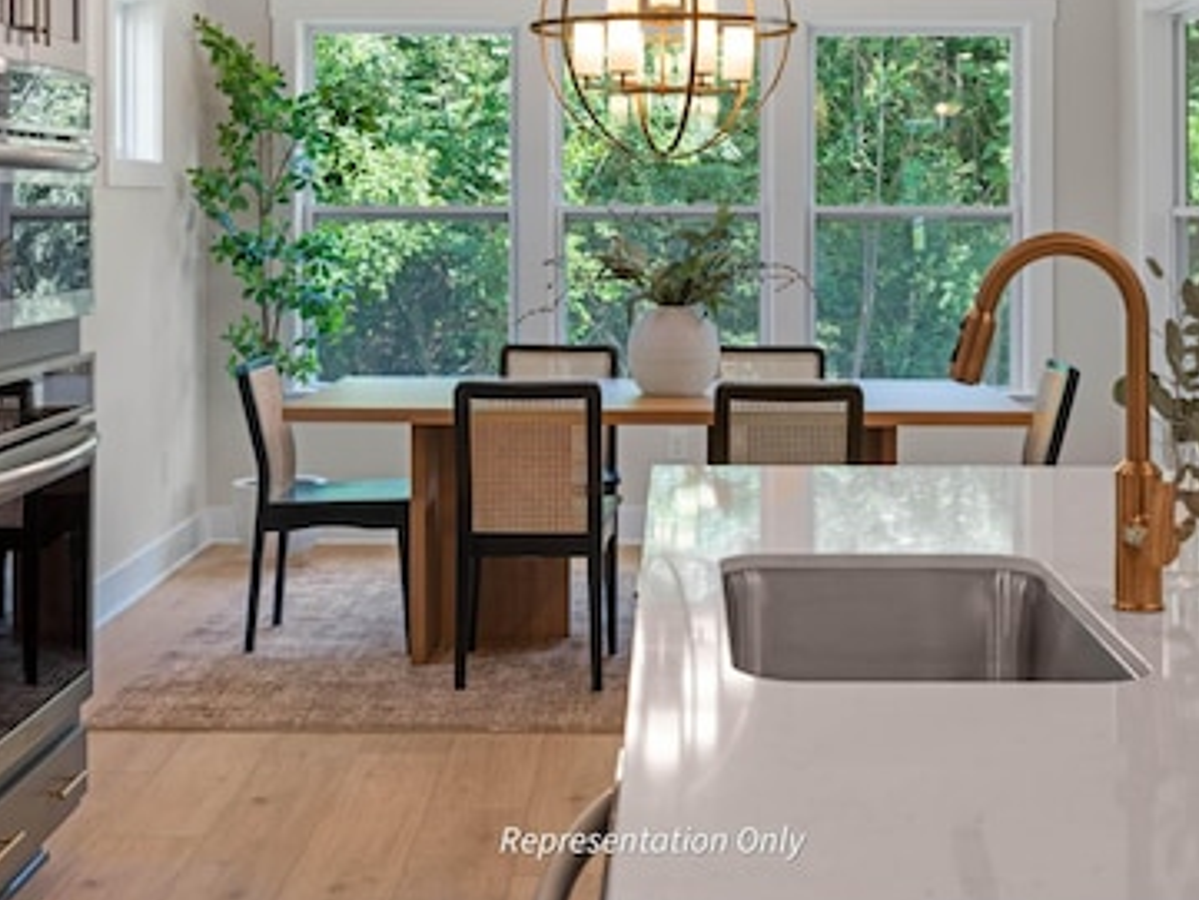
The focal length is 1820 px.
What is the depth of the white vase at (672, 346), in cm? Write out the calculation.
Edge pixels: (626, 351), (719, 351)
True span ≈ 28.1 cm
Apparent span = 719 - 626 = 93 px
Depth = focal length · true span / apparent span = 1820 · 28.1 / 93 = 549.9 cm
